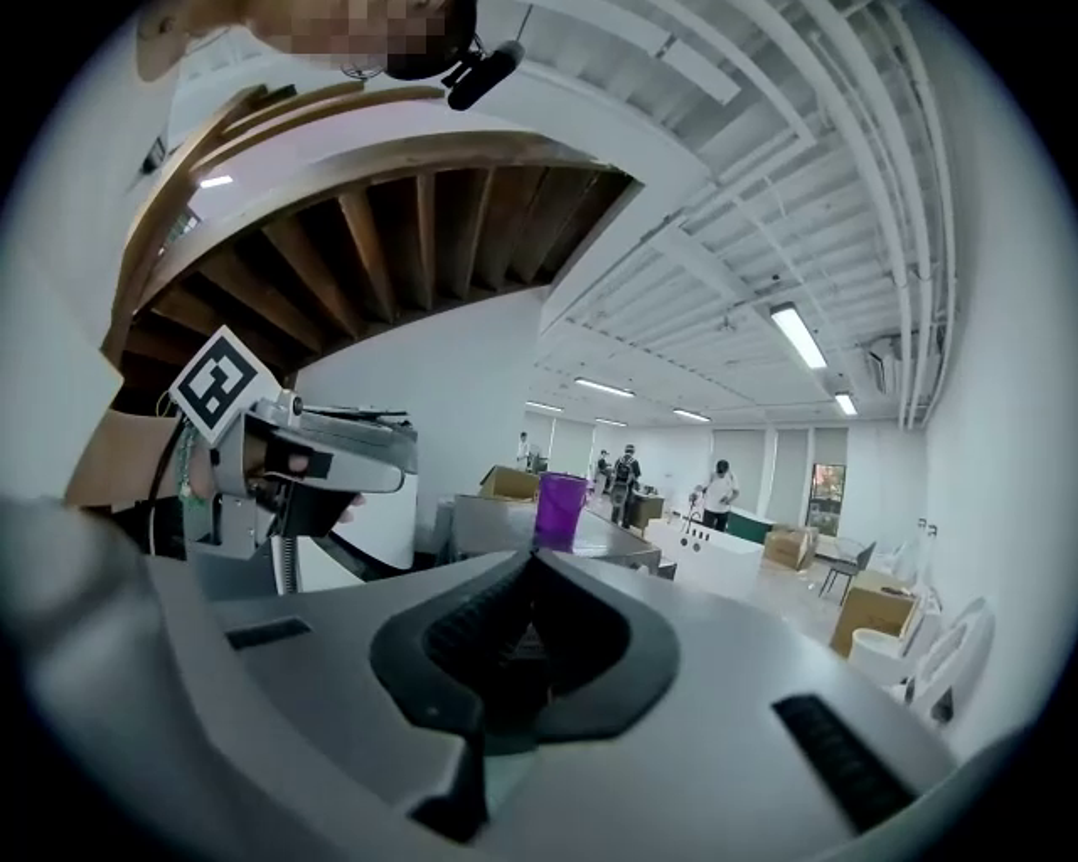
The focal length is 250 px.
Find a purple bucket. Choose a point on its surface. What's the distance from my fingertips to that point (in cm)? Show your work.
Where the fingertips would meet: at (527, 545), depth ≈ 10.7 cm
Purple bucket: at (563, 492), depth ≈ 76.9 cm
Forward = object depth - fingertip depth = 76.9 - 10.7 = 66.2 cm
Right of the fingertips ≈ 7.1 cm
Down from the fingertips ≈ 15.1 cm
Straight-line distance = √(forward² + right² + down²) = √(66.2² + 7.1² + 15.1²) = 68.3 cm
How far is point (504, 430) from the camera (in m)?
2.029
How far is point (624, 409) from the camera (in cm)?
556.2
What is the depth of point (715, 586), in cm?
231.3
